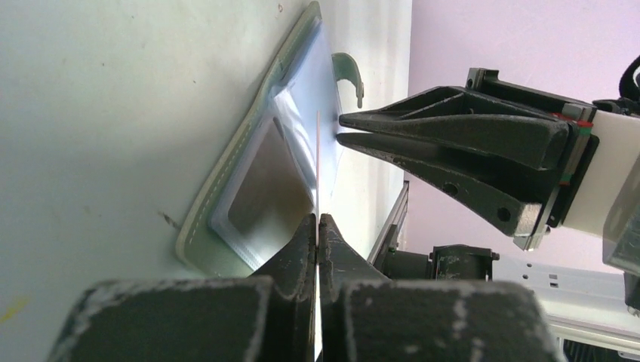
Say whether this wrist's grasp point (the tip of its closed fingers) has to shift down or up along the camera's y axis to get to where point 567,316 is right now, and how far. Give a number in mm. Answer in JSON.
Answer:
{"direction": "down", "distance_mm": 140}

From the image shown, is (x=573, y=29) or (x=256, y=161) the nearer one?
(x=256, y=161)

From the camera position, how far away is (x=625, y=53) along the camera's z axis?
555mm

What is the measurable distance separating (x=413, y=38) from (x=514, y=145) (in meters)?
0.59

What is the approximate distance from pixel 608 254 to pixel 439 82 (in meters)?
0.61

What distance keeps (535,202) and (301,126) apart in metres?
0.12

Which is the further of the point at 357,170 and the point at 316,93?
the point at 357,170

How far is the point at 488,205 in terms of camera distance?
0.17 m

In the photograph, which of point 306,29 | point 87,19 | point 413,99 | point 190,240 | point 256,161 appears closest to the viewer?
point 87,19

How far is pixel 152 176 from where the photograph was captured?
3.86 inches

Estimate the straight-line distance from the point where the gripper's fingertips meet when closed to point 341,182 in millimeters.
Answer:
134

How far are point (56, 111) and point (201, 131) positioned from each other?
0.05 m

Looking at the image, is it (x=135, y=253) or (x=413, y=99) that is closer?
(x=135, y=253)

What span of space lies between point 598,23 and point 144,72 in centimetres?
74.6

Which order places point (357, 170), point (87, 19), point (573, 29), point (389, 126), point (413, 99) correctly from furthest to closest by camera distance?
point (573, 29) → point (357, 170) → point (413, 99) → point (389, 126) → point (87, 19)

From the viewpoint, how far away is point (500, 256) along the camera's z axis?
42.6cm

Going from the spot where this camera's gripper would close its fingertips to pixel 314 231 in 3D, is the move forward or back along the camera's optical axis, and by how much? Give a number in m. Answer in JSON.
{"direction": "back", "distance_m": 0.031}

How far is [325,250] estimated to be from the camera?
99 millimetres

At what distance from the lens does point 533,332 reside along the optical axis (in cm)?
3.1

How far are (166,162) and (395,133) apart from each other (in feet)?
0.44

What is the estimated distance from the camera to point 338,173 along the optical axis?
0.885 feet

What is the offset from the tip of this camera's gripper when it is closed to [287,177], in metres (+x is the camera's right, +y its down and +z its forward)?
(-0.015, -0.020, 0.010)

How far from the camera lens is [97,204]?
8.3cm

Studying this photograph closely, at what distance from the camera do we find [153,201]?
9.9cm

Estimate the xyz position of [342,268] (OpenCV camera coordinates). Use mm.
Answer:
(5, 22, 83)

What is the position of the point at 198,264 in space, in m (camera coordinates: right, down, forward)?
(-0.043, 0.029, 0.113)

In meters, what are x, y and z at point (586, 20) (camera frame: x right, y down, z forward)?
(0.462, -0.282, 0.562)
